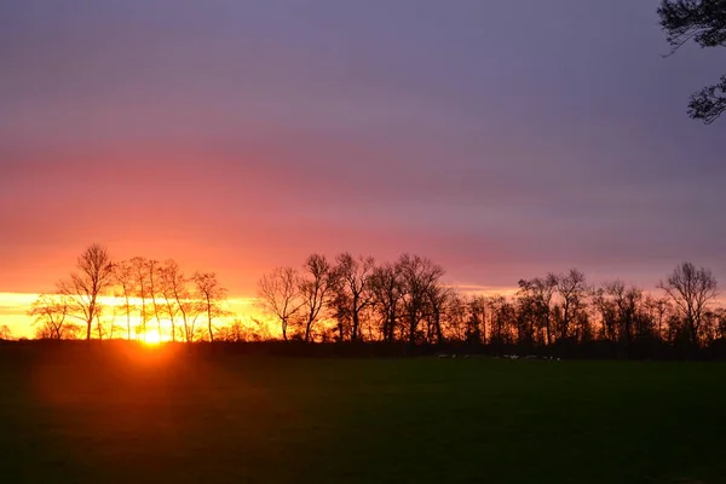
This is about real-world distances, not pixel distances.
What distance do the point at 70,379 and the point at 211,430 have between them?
77.6 ft

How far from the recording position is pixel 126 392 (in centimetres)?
3259

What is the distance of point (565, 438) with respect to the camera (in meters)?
20.6

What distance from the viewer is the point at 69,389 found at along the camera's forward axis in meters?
35.4

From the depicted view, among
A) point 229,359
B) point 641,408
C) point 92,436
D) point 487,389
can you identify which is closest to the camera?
point 92,436

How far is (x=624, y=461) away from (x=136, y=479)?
12069 millimetres

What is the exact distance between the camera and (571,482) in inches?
648

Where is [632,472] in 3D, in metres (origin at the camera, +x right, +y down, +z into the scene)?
(6.54, 5.60, 17.12)

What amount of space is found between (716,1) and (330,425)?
53.3 ft

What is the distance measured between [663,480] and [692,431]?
5409 mm

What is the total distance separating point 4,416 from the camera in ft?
77.2

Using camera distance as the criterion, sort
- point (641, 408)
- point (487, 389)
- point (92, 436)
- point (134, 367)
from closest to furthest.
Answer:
point (92, 436) < point (641, 408) < point (487, 389) < point (134, 367)

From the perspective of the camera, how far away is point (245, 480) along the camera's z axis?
16312 mm

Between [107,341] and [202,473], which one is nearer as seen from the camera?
[202,473]

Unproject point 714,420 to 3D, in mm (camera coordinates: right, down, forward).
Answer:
(11210, 5692, 22484)

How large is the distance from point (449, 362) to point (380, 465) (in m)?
52.5

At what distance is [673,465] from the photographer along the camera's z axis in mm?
17625

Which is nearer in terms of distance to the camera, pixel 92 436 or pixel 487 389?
pixel 92 436

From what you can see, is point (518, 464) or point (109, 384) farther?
point (109, 384)

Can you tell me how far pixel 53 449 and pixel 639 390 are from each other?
25.3 meters

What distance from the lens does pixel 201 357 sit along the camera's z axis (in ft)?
207

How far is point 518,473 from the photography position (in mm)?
17109

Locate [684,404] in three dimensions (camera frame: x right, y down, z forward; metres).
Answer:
(11.91, 6.03, 26.14)
